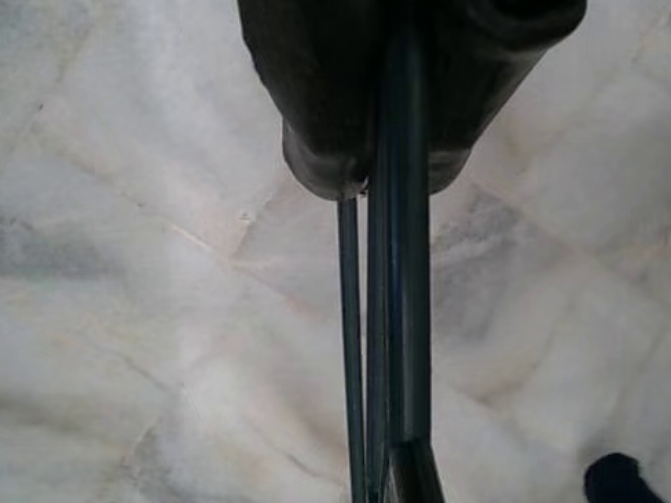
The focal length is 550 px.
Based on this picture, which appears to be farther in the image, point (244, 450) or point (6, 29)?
point (244, 450)

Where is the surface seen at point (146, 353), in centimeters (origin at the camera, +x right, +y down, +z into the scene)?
(-23.8, 12.9, 71.6)

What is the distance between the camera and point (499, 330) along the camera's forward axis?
2.360 ft

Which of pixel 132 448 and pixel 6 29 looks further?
pixel 132 448

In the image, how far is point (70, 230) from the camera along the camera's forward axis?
675 millimetres

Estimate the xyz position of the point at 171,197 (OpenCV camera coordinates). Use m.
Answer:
(-0.195, -0.066, 0.667)

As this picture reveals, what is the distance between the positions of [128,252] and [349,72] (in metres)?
0.67

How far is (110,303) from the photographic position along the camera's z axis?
698 mm

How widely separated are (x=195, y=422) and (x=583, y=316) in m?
0.53

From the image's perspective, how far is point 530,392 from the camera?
747 millimetres

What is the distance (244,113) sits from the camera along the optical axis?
25.40 inches

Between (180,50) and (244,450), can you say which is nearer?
(180,50)

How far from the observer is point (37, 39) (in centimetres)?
62.3

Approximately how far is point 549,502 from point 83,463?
0.65 metres

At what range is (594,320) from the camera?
28.61 inches

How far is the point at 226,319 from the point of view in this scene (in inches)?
27.83

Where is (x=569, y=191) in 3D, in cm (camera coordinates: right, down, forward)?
(29.6, -7.6, 67.9)

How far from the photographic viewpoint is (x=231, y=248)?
68.4cm

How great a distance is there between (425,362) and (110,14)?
675 mm

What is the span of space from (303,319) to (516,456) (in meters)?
0.36

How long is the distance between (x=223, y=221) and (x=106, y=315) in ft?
0.62
